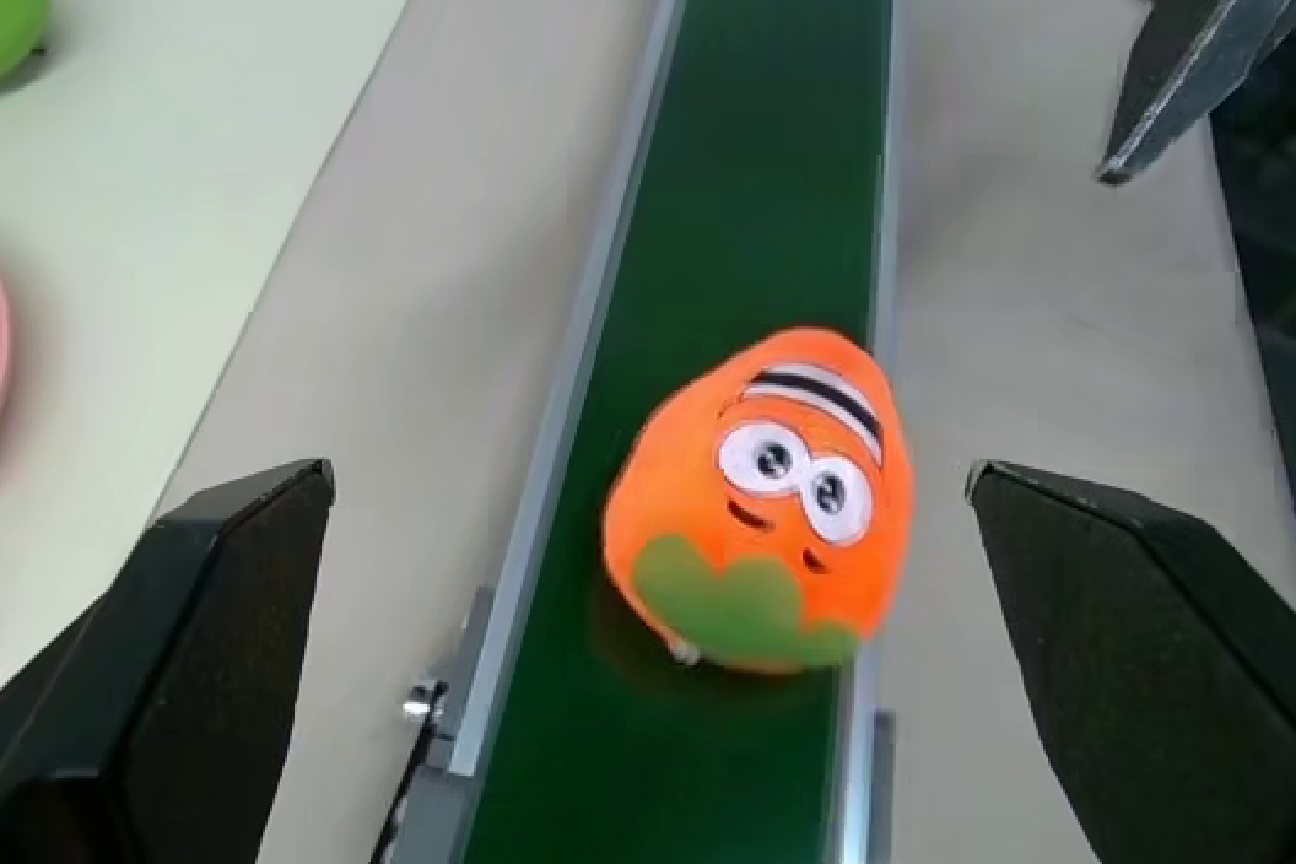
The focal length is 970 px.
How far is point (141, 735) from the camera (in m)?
0.061
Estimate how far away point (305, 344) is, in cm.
35.2
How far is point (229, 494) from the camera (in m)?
0.088
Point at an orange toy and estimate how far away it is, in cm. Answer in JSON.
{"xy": [759, 497], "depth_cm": 19.6}
